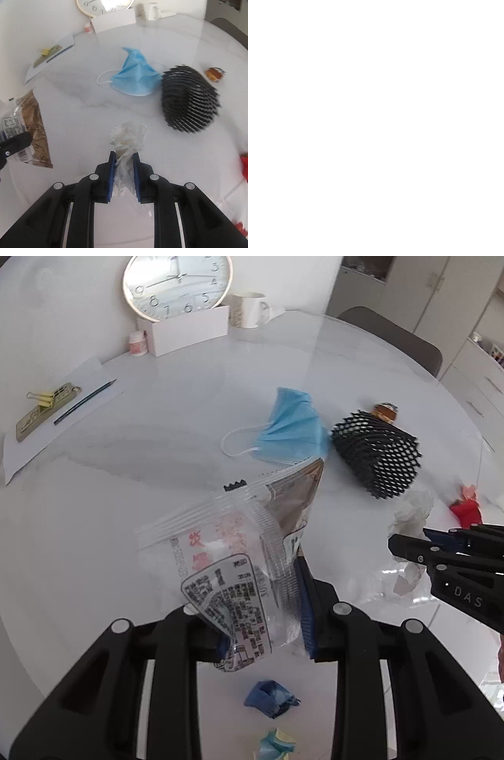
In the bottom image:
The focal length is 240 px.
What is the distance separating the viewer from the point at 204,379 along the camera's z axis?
37.4 centimetres

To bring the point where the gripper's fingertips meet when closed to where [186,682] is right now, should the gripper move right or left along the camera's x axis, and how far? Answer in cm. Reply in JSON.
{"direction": "left", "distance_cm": 2.5}

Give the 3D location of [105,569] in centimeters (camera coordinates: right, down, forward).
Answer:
(-16.3, 6.7, 22.2)

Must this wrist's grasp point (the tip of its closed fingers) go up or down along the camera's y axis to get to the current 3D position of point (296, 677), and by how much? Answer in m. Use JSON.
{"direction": "down", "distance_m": 0.138}

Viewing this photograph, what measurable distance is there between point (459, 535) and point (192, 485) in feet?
0.923

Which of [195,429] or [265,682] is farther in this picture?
[195,429]

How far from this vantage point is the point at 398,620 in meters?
0.226

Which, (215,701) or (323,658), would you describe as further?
(215,701)

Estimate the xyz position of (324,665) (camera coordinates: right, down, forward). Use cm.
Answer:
(7.3, 16.5, 20.1)

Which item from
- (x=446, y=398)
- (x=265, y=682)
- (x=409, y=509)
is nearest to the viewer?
(x=409, y=509)

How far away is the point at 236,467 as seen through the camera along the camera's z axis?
29.6 centimetres

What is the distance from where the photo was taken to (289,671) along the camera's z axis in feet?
0.646

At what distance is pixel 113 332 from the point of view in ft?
1.175

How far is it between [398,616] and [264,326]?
28.03 inches

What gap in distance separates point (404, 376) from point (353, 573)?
23.90 inches

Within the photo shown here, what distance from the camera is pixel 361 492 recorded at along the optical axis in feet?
0.979

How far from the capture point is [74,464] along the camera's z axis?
0.275 meters

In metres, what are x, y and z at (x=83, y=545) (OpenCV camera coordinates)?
(-0.201, 0.044, 0.230)

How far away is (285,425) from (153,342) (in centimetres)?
35.3

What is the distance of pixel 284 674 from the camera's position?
0.195 m

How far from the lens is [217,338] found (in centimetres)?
45.7

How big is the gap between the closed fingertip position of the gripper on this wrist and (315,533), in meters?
0.151

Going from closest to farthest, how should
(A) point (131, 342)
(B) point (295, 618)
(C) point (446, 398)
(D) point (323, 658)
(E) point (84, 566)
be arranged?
1. (D) point (323, 658)
2. (B) point (295, 618)
3. (E) point (84, 566)
4. (A) point (131, 342)
5. (C) point (446, 398)

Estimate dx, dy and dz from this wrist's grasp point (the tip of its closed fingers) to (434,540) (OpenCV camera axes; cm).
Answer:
(13.7, -0.8, 1.8)

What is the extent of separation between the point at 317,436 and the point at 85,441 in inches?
13.40

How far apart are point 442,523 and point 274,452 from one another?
294mm

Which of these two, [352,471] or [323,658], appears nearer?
[323,658]
